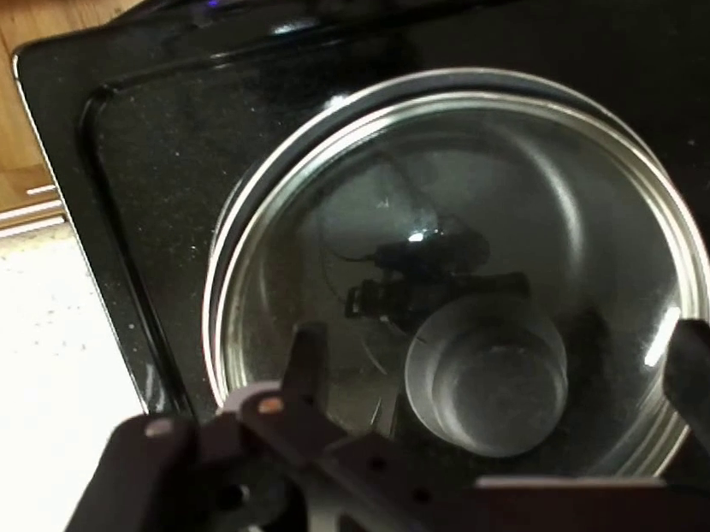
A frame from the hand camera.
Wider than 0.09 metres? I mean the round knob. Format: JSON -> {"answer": false}
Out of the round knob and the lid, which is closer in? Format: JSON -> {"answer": "round knob"}
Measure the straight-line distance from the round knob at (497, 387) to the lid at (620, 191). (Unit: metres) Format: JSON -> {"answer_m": 0.113}
